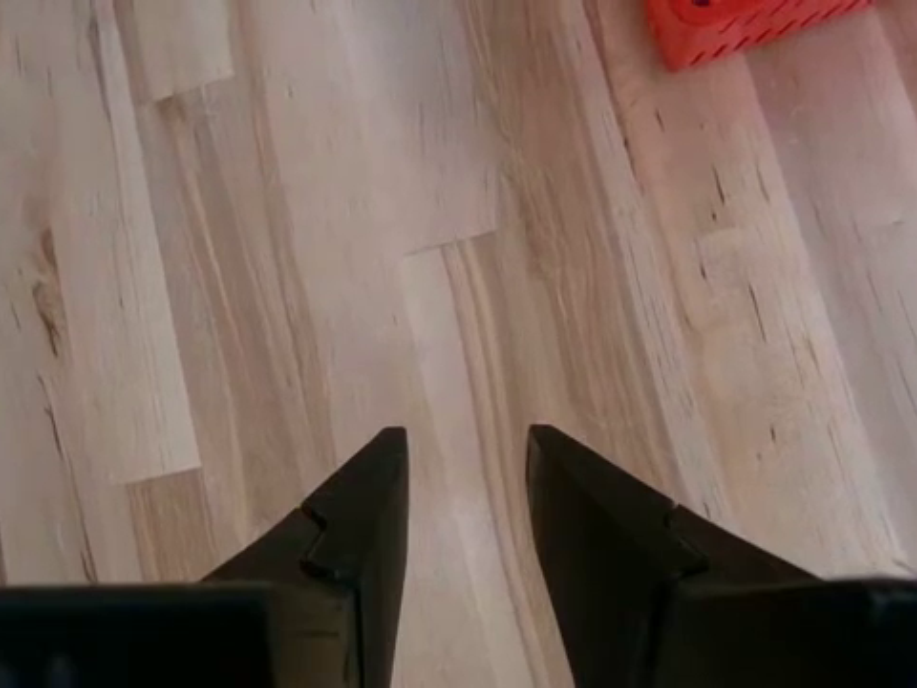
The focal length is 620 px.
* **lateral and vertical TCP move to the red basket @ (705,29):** 75 mm to the right, 80 mm up
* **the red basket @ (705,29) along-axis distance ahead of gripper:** 108 mm
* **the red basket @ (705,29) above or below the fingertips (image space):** above
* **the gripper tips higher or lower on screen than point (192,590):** higher
